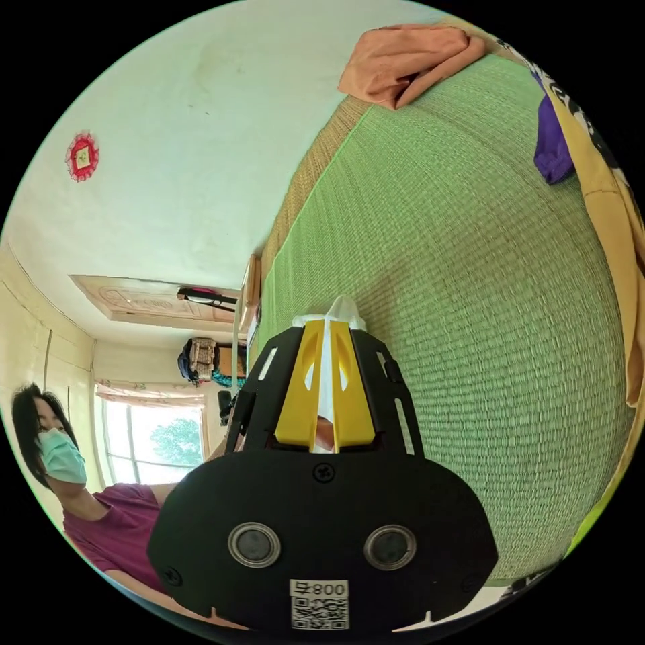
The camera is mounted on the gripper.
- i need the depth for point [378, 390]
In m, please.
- 0.076 metres
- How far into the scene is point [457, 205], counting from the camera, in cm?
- 12.8 centimetres
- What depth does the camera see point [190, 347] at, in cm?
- 197.7 centimetres
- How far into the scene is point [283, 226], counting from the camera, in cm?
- 65.5 centimetres
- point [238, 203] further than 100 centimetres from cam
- no
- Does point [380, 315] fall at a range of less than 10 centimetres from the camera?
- no
